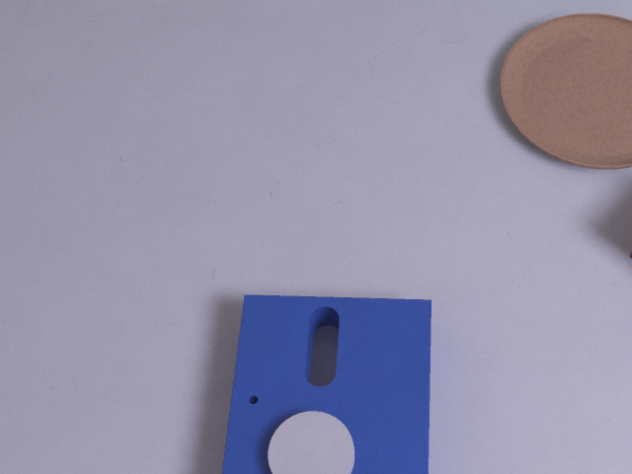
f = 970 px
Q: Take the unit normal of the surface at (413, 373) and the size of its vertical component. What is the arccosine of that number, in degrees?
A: ~0°.
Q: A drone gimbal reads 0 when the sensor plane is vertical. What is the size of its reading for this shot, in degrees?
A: ~60°.
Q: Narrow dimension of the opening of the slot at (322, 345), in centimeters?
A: ~1.9 cm.
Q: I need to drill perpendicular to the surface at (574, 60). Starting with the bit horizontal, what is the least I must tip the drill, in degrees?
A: ~90°.
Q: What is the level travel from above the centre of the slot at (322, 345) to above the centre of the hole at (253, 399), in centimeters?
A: ~5.4 cm.
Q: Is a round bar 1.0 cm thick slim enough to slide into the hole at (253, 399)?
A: No.
